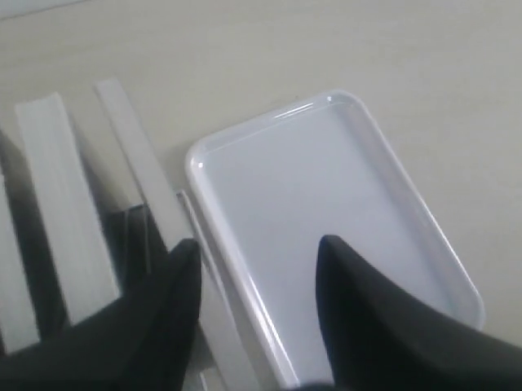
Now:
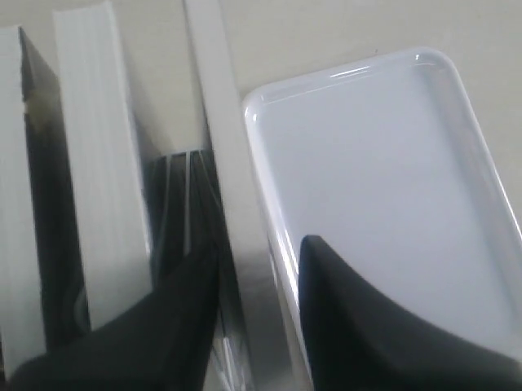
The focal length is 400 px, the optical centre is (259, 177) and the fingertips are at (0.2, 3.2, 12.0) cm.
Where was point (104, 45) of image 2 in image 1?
[59, 123]
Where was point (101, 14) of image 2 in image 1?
[52, 102]
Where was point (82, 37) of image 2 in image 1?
[41, 120]
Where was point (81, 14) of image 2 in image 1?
[37, 104]
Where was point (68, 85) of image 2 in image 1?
[33, 159]
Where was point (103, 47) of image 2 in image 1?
[58, 125]
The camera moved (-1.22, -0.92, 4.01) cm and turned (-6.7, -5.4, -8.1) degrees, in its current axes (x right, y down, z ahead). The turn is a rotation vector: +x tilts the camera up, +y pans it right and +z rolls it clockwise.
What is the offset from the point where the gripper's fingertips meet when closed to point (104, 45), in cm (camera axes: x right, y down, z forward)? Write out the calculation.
Match in image 1: (59, 123)
Lens distortion: small
With the camera's turn undone = (59, 123) rotated by (6.7, 5.4, 8.1) degrees = (112, 53)
Disparity in x = 112 - 104 = 8 px, too small to triangulate
Depth: about 12.3 cm
Right of the camera = (x - centre x) * depth / focal length = (104 - 259) * 12.3 / 400 = -4.8 cm
Down from the camera = (y - centre y) * depth / focal length = (45 - 177) * 12.3 / 400 = -4.1 cm
From the fingertips = (right, down, depth) - fingertips = (-4.8, -4.1, 12.3) - (0.2, 3.2, 12.0) = (-5.0, -7.3, 0.3) cm
Is that point where the fingertips would close? no
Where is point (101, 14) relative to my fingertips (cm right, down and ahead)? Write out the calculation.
Match in image 1: (52, 102)
Lens distortion: small
With the camera's turn undone = (52, 102) rotated by (6.7, 5.4, 8.1) degrees = (107, 31)
Disparity in y = 31 - 14 = 17 px
Pixels from centre = 31 - 177 = -146 px
Depth = (focal length * move down - pixels from centre * move ahead) / disparity = (400 * (-0.92) - (-146) * 4.01) / 17 = (-368 - (-585.46)) / 17 = 217.46 / 17 = 12.8 cm
Right of the camera = (x - centre x) * depth / focal length = (101 - 259) * 12.8 / 400 = -5.1 cm
Down from the camera = (y - centre y) * depth / focal length = (14 - 177) * 12.8 / 400 = -5.2 cm
From the fingertips = (right, down, depth) - fingertips = (-5.1, -5.2, 12.8) - (0.2, 3.2, 12.0) = (-5.3, -8.4, 0.8) cm
Is that point where the fingertips would close? no
